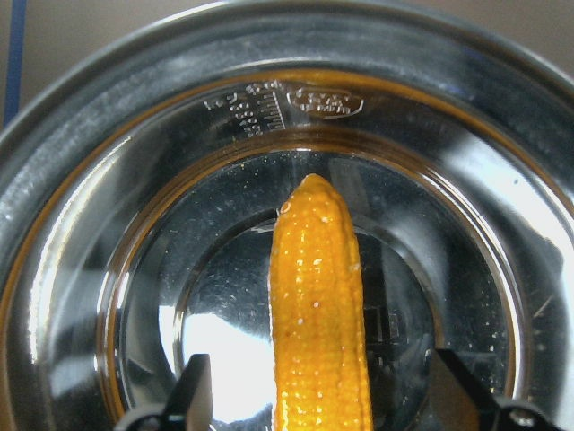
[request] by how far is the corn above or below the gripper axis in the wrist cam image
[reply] The corn is 3.2 cm up.
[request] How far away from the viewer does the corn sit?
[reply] Roughly 16.1 cm.
